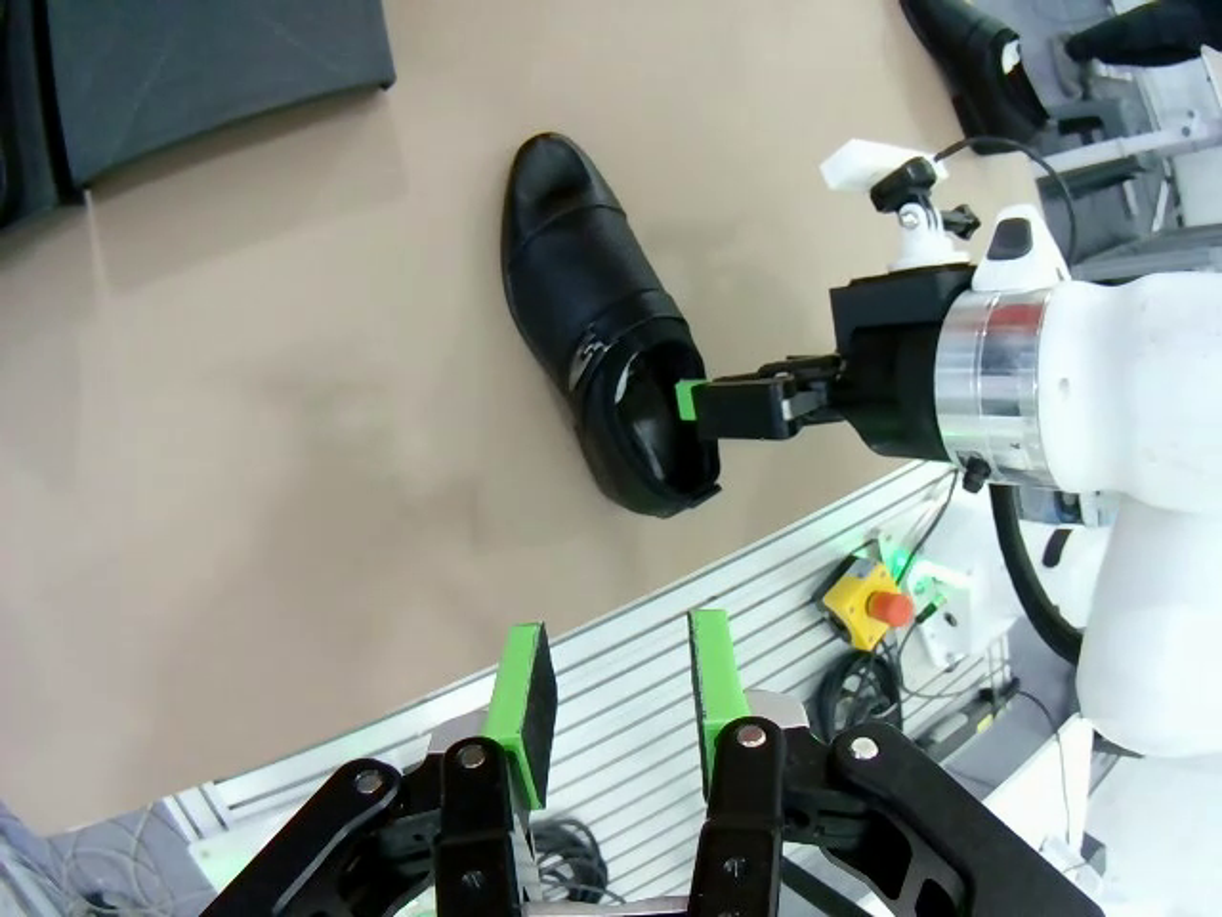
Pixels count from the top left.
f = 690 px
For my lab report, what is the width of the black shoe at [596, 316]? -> 9.6cm
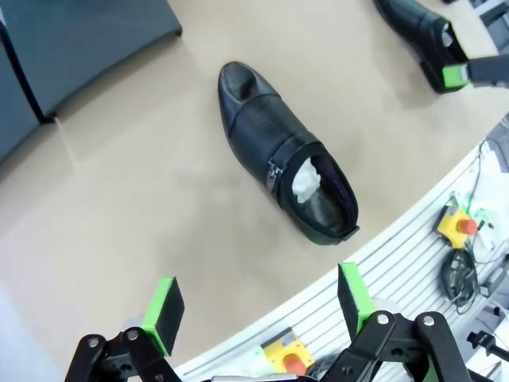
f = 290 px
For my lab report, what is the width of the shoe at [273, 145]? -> 8.7cm
